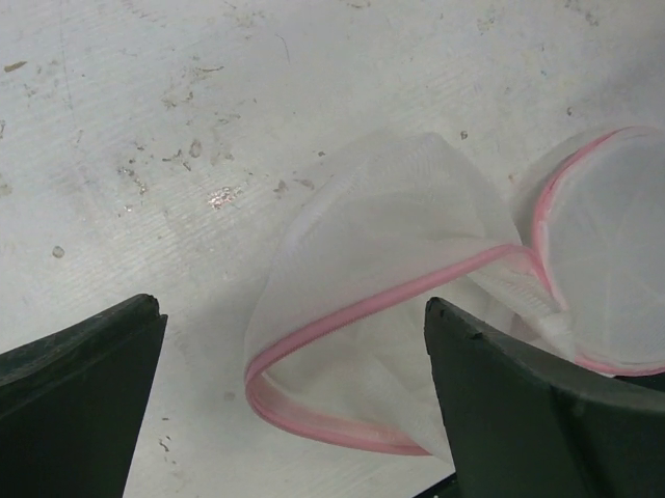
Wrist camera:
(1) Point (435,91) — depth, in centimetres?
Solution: Around 29.3 centimetres.
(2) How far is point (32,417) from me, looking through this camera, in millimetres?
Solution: Around 77 millimetres.
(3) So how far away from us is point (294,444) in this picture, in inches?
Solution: Around 10.9 inches.
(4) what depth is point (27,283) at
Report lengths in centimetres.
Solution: Around 24.8 centimetres.
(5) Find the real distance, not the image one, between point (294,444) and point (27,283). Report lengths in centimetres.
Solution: Around 18.6 centimetres.
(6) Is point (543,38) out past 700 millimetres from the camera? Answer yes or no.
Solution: No.
